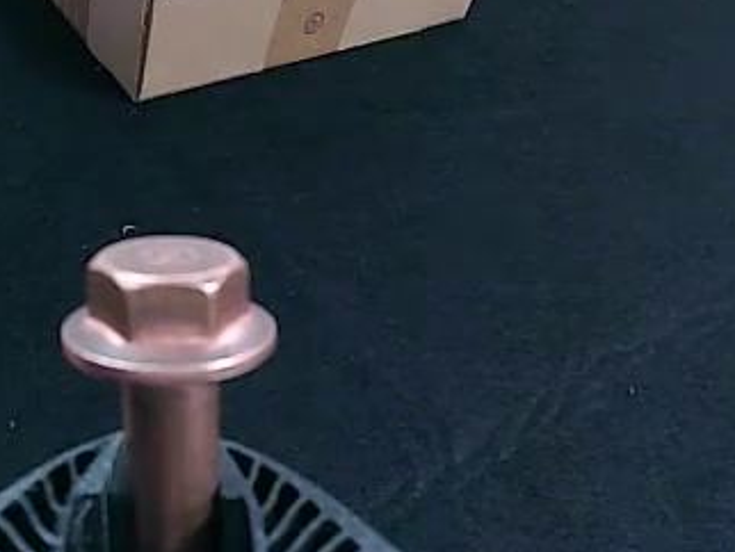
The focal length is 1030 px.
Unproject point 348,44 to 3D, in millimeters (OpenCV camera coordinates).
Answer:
(-11, -125, 563)

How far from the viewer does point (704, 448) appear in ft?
1.37

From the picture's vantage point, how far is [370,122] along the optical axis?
0.53m

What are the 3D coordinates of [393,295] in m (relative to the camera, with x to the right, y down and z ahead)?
(0.011, 0.008, 0.440)

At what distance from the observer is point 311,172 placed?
0.49 m

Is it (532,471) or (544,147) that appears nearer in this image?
(532,471)

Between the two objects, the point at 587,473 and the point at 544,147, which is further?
the point at 544,147

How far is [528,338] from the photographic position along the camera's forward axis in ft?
1.44

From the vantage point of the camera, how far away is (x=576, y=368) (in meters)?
0.43

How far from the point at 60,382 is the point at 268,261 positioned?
4.30 inches

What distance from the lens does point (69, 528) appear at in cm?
10.9

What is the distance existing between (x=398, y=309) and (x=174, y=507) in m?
0.32

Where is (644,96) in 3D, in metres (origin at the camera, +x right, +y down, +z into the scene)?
(0.154, -0.100, 0.599)

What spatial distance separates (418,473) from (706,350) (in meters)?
0.16

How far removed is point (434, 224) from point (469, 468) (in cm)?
13.6

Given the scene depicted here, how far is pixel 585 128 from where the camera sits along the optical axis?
0.56m

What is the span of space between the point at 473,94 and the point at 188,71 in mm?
158

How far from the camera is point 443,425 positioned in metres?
0.40

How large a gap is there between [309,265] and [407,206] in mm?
69

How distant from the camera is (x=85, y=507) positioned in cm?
11.4
